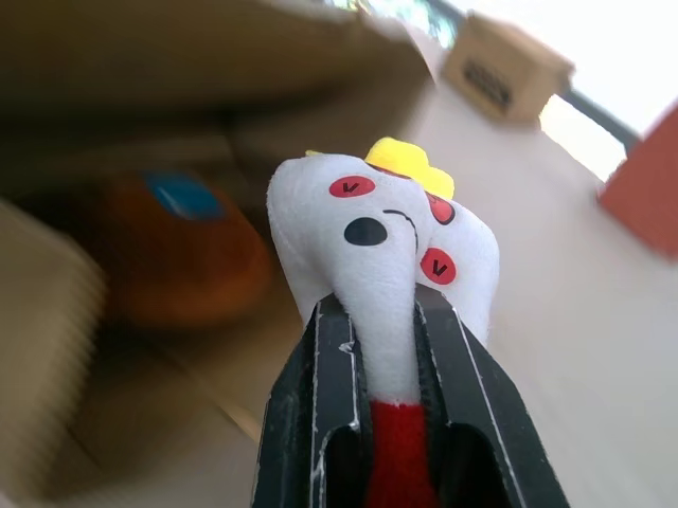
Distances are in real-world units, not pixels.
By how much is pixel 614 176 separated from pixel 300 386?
1.655 ft

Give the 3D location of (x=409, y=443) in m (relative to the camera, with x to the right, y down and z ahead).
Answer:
(0.012, 0.029, 0.063)

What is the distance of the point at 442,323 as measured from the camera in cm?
7.1

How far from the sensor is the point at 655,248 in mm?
430

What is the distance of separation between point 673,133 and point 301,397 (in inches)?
19.53

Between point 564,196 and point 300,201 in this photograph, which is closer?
point 300,201

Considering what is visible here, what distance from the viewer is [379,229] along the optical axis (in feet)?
0.304

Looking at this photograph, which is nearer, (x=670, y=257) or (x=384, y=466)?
(x=384, y=466)

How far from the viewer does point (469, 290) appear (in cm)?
10.2

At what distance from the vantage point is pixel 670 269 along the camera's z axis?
407mm

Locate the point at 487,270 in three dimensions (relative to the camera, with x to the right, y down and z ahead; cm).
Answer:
(4.3, 0.4, 11.5)

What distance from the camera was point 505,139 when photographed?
0.504m

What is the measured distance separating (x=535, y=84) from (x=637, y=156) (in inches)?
5.73

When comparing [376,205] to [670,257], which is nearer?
[376,205]

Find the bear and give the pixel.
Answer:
[175,249]

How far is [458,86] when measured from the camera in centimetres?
56.8

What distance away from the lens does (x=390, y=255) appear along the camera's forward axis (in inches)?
3.27
